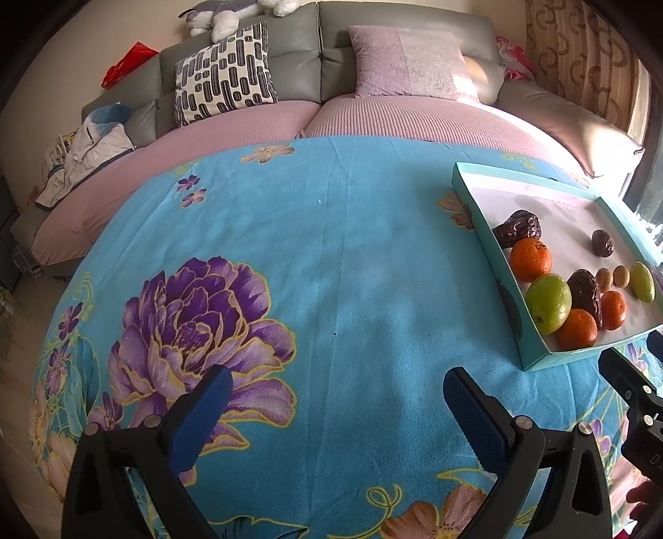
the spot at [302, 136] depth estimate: 19 inches.
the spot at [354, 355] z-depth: 6 inches.
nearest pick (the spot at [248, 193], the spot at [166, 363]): The spot at [166, 363].
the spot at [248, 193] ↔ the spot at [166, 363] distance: 9 inches.
